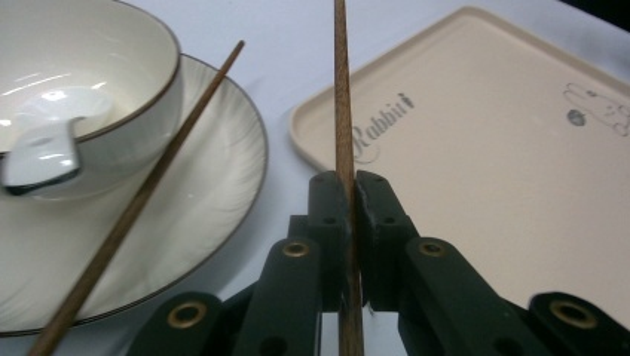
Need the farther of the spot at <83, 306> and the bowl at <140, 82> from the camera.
The bowl at <140, 82>
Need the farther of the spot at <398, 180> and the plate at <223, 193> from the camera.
The spot at <398, 180>
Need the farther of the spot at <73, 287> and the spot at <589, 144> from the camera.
The spot at <589, 144>
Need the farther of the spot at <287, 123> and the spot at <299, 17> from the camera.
The spot at <299, 17>
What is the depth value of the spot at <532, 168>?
10.6in
